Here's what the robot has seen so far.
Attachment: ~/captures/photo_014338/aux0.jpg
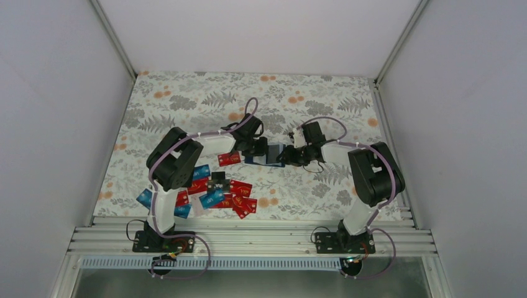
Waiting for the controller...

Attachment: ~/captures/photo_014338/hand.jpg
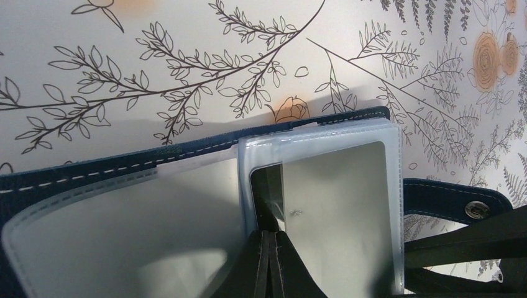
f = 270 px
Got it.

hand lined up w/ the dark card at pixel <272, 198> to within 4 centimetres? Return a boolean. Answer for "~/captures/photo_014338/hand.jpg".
True

